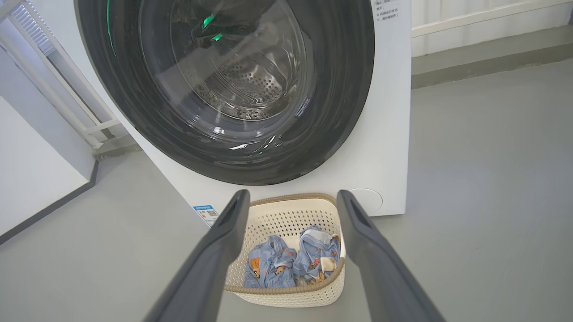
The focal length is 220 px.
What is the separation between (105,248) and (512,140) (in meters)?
1.349

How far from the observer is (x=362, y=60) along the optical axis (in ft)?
0.931

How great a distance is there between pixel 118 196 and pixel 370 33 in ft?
4.086

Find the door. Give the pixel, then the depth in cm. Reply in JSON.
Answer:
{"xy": [344, 90], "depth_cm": 31.2}

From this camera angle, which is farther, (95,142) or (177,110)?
(95,142)

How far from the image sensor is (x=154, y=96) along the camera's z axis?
40.6 centimetres

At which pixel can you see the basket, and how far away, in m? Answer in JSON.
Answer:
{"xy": [286, 219], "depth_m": 0.554}

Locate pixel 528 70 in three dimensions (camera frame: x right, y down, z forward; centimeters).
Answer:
(100.0, -36.8, 86.7)

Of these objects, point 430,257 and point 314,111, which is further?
point 430,257

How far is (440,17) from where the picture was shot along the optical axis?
0.953 metres

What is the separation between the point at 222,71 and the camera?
1.347ft

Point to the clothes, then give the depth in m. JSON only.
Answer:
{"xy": [268, 264], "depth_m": 0.467}

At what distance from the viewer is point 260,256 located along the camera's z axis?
1.610 ft

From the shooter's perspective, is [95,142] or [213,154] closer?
[213,154]

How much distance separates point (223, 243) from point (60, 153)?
1.577m

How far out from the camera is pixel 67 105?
1221 mm

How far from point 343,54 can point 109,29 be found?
1.176ft

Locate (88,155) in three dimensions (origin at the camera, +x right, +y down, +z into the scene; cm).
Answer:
(-120.1, -2.4, 132.0)

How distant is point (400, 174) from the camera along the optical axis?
44.2 cm

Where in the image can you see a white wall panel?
(31, 170)

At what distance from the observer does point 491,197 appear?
1.639ft
